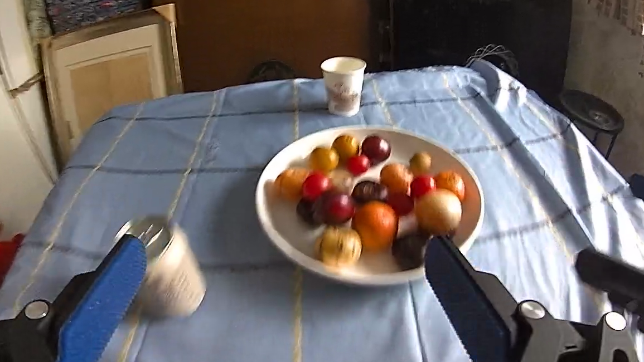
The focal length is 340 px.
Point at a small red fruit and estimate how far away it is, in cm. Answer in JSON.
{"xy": [421, 184], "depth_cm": 34.5}
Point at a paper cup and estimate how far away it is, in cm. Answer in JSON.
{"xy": [343, 73], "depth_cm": 53.0}
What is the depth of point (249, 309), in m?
0.294
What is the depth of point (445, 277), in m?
0.093
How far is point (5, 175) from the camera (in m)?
1.056
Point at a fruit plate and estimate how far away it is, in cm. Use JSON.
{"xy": [303, 237], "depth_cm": 35.3}
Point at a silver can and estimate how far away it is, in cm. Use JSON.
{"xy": [173, 287], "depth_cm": 26.0}
